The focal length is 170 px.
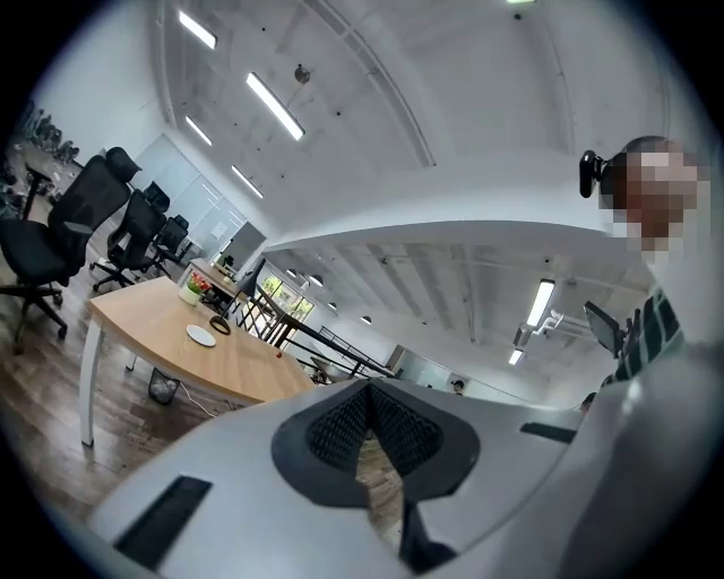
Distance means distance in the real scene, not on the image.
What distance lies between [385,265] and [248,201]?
5037 millimetres

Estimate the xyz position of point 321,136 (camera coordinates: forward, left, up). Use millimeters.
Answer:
(2429, 797, 2865)

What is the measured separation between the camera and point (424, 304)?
19.865 ft

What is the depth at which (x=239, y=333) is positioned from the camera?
3.363ft

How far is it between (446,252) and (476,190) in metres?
2.277

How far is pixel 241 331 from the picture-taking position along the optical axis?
3.521 ft

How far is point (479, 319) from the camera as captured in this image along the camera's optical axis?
4210 mm

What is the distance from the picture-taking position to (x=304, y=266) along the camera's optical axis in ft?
28.159

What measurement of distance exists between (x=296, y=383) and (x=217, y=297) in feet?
10.738

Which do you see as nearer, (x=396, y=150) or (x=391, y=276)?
(x=396, y=150)

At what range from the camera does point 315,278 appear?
5553 millimetres

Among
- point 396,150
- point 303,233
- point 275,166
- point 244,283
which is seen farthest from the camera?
point 275,166

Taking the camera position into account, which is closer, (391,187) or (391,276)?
(391,187)

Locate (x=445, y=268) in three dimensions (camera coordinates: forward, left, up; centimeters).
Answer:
(377.4, -187.0, 56.0)

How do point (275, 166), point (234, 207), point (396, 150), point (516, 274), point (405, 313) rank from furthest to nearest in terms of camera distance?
1. point (405, 313)
2. point (234, 207)
3. point (275, 166)
4. point (516, 274)
5. point (396, 150)

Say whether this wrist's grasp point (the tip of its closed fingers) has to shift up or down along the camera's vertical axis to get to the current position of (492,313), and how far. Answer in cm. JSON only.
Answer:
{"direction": "down", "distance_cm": 48.7}

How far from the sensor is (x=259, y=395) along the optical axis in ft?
1.916

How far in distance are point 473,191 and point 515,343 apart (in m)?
3.378

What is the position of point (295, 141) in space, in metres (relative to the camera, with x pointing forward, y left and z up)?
(2.789, 1.482, 3.215)

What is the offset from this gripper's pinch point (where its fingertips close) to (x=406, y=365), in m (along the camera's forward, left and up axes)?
(6.711, -1.743, -3.076)

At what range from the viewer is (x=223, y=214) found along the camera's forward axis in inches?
165.10

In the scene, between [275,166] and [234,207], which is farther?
[234,207]

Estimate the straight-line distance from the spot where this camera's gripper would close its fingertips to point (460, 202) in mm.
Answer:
1458

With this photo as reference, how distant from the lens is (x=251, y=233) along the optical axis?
5.369 m

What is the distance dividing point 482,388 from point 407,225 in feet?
20.934

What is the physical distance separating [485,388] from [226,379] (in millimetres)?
6949

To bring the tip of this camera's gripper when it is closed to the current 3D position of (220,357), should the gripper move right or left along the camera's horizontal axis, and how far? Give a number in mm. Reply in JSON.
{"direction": "left", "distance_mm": 660}
